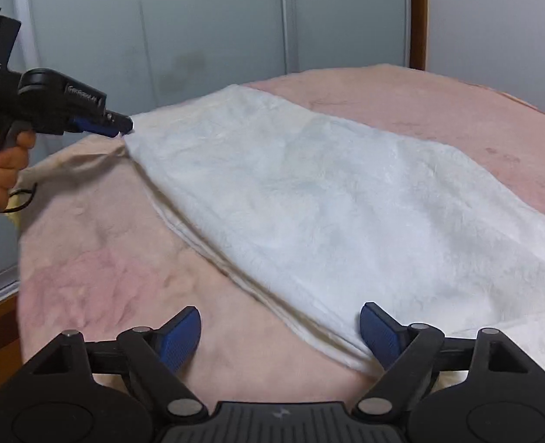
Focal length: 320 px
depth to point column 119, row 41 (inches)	26
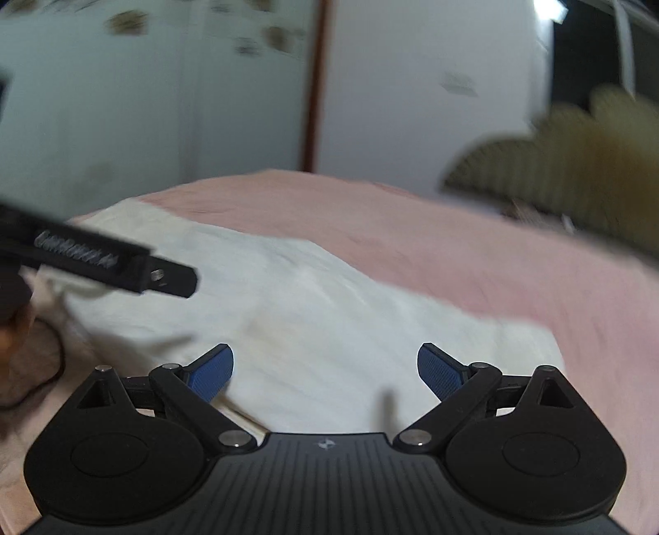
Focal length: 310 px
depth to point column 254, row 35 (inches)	39
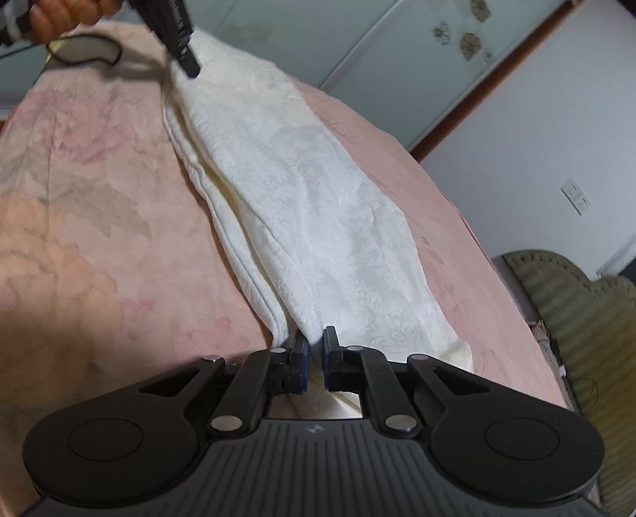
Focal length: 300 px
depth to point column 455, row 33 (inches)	36
